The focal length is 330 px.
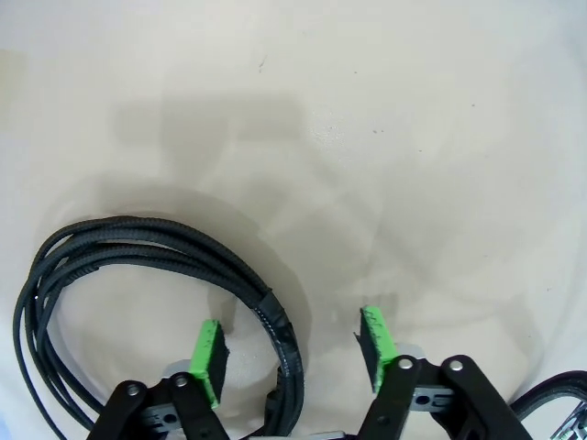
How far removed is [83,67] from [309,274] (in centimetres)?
14.0

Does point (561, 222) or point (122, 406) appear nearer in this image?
point (122, 406)

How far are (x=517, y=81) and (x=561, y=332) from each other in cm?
19.5

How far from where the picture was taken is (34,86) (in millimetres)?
111

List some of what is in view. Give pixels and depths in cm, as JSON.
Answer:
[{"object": "coil", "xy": [147, 252], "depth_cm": 12.7}]

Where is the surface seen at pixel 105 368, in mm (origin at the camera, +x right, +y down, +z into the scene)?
(-111, 86, 161)

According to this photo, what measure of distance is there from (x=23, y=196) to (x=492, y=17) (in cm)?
24.9

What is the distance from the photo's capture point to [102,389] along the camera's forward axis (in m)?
0.17

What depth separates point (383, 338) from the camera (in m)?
0.12

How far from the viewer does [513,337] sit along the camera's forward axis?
0.18 metres

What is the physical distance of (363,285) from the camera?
155 mm

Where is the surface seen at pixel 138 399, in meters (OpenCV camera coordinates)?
(-0.047, 0.053, 0.084)

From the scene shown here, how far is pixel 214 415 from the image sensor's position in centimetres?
8.0

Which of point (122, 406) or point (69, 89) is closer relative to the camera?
point (122, 406)

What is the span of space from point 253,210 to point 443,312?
0.12 m

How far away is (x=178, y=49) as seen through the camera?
116 millimetres

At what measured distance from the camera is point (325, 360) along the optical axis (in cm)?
16.8

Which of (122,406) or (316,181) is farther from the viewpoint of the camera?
(316,181)
